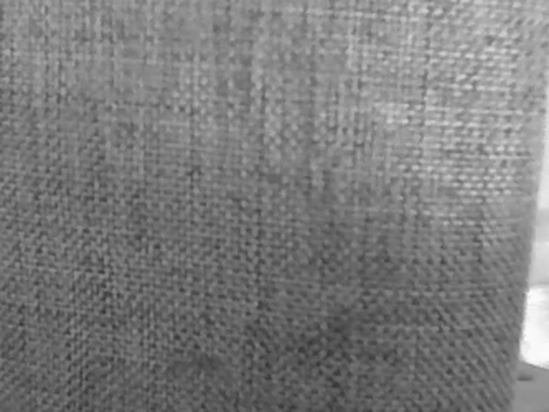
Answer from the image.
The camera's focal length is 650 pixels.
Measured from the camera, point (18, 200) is 5.9 centimeters away.
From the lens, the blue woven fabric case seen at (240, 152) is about 5.9 centimeters away.
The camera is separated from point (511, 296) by 6.5 centimeters.
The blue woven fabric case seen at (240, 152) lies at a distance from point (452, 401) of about 3.1 centimeters.
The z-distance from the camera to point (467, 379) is 6.5 centimeters.
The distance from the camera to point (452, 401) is 6.5 centimeters.
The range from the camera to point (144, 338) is 6.1 centimeters.
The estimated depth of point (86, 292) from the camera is 6.0 centimeters.
